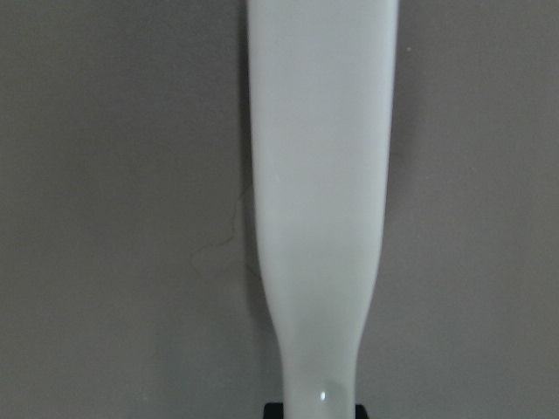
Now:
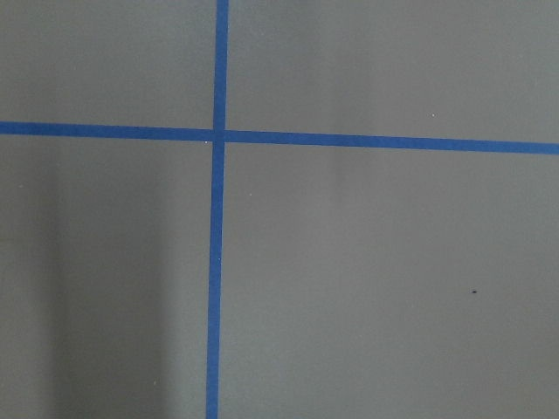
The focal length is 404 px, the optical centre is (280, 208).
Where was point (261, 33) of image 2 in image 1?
out of view
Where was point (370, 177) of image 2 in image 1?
out of view
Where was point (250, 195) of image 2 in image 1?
out of view
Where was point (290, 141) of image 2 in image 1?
out of view
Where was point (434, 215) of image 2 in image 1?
out of view
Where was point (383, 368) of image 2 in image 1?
out of view
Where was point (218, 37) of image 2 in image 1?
out of view
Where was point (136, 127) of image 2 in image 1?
out of view
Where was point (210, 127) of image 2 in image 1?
out of view
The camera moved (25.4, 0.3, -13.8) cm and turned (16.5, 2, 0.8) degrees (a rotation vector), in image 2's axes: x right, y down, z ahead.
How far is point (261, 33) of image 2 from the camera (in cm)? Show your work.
Same point in image 1: out of view, so can't triangulate
Depth by eye ≈ 33.5 cm
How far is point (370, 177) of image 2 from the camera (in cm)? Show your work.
Same point in image 1: out of view, so can't triangulate
Depth by eye ≈ 34.7 cm
